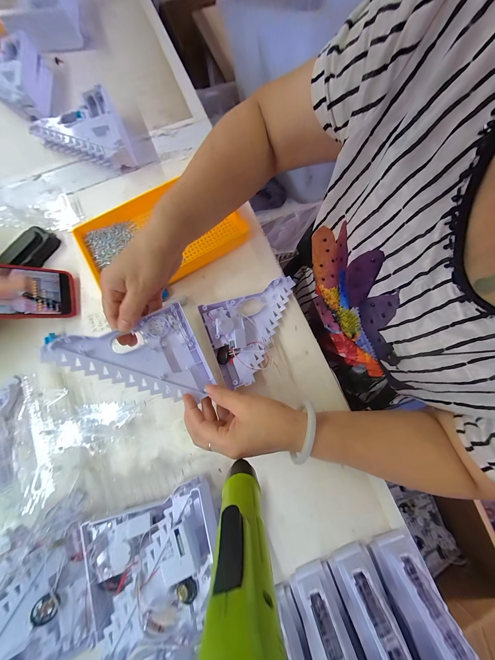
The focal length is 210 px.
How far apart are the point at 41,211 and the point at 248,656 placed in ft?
1.88

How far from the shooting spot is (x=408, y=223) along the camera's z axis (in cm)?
19.6

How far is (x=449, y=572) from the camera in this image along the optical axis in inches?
22.93

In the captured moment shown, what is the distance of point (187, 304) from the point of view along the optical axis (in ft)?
1.15

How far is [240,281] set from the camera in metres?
0.36

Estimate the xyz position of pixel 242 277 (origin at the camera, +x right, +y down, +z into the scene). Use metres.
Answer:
(-0.008, -0.090, 0.365)

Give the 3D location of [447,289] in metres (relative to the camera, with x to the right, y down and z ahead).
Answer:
(0.177, -0.036, 0.188)

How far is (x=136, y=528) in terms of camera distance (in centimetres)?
25.8

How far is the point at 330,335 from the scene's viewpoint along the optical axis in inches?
15.11

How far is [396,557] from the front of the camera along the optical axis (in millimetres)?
261

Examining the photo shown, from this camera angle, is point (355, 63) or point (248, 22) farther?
point (248, 22)

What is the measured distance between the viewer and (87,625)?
9.96 inches

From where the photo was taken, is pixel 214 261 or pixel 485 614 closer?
pixel 214 261

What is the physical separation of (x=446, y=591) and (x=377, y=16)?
1070 millimetres

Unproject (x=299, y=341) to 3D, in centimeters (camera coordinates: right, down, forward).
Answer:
(8.4, 1.9, 34.2)

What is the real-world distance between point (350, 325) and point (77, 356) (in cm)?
36.5

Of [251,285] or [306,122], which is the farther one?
[251,285]

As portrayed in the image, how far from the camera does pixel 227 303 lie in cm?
33.4

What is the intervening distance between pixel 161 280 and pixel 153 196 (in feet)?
0.67

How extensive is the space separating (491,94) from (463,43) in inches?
1.45

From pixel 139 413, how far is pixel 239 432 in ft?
0.59

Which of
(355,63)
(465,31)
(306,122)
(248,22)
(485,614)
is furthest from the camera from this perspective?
(248,22)

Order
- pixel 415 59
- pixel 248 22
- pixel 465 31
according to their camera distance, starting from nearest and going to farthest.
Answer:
1. pixel 465 31
2. pixel 415 59
3. pixel 248 22
